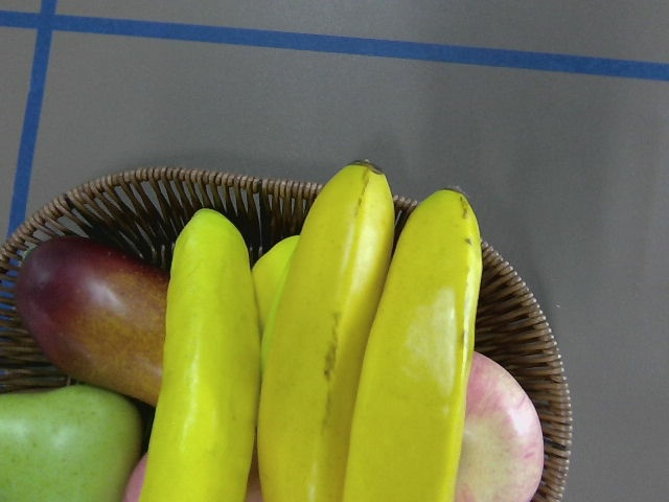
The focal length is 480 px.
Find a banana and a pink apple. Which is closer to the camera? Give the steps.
Banana: pixel (408, 426), depth ≈ 16.1 cm
Pink apple: pixel (503, 441), depth ≈ 19.1 cm
Comparison: 16.1 < 19.1
Closer to the camera: banana
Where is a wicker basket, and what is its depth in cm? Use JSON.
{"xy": [136, 211], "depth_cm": 26.6}
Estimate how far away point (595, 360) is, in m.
0.272
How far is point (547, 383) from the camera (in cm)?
23.3
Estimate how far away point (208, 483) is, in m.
0.172
